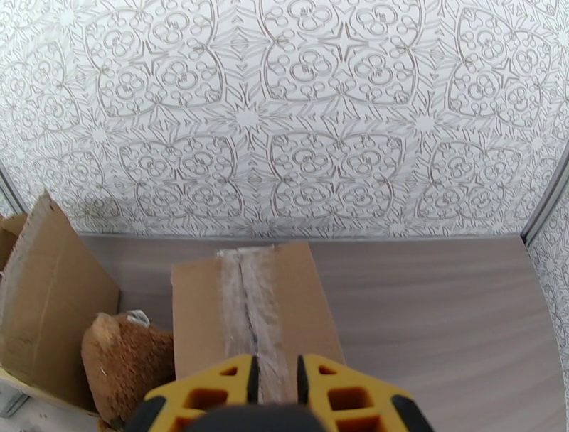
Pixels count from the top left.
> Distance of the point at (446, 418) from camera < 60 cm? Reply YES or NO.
YES
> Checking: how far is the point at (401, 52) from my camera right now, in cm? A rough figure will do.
30 cm
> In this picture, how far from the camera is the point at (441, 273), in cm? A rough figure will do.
44 cm
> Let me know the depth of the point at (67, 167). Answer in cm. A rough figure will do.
43 cm
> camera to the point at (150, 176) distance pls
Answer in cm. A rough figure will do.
45 cm
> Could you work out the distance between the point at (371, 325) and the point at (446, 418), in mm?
187 mm
